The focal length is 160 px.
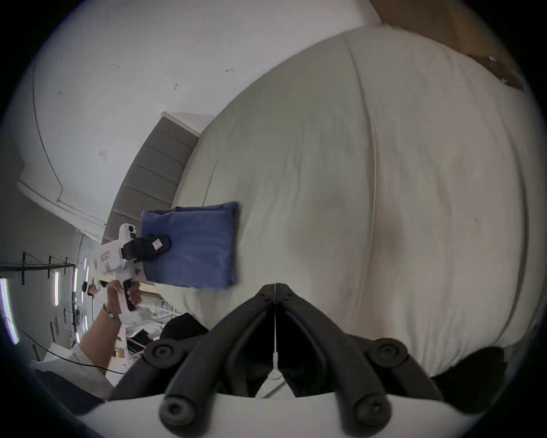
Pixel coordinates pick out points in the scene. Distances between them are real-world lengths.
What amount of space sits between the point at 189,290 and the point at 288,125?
50.1 centimetres

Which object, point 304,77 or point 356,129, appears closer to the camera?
point 356,129

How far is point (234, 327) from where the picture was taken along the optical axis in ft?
0.201

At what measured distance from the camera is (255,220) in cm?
29.7

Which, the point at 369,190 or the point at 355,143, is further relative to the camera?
the point at 355,143

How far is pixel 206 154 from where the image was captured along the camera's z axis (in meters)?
0.688

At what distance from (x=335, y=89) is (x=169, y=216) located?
46.7 cm

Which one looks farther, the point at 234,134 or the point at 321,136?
the point at 234,134

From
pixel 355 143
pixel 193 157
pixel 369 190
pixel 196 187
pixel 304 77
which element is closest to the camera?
pixel 369 190

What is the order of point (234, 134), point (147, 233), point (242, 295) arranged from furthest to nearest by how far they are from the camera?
point (234, 134) > point (147, 233) > point (242, 295)

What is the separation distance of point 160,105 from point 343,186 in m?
1.404

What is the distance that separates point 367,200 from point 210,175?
514 millimetres

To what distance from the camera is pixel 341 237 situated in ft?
0.610

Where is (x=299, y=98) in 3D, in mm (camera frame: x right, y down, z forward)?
(68, -319, 349)

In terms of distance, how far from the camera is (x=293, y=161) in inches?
11.11

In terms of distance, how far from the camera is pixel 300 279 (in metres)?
0.202

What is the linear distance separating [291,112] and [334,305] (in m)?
0.412

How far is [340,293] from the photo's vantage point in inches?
6.43

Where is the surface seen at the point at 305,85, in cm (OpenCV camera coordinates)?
(9.4, -38.8, 35.9)

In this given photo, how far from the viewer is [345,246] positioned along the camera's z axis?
179 millimetres

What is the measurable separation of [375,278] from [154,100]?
1513 mm

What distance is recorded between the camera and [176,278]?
29.1 centimetres

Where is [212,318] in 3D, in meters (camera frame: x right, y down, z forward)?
(-0.129, 0.211, 0.287)
